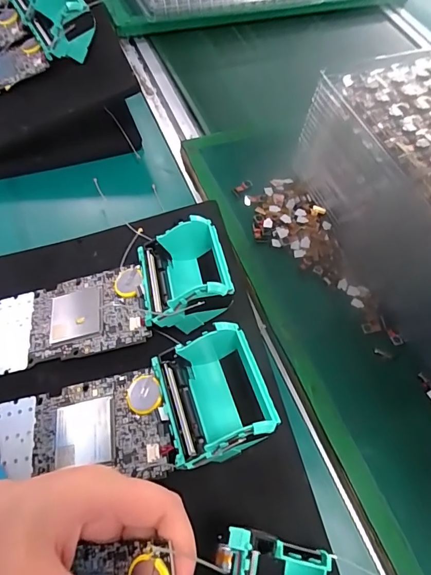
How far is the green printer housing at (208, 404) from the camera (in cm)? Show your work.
Edges: (180, 344), (228, 460)
Real size ≈ 7.4 cm
Size in pixels = √((228 - 180)² + (460 - 344)²) = 126 px
Focal length ≈ 410 px
Distance from the camera = focal length · real size / size in pixels = 410 · 7.4 / 126 = 24.1 cm
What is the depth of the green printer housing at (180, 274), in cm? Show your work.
Edges: (189, 216), (189, 333)
Real size ≈ 8.3 cm
Size in pixels = 333 - 216 = 117 px
Distance from the camera = focal length · real size / size in pixels = 410 · 8.3 / 117 = 29.1 cm
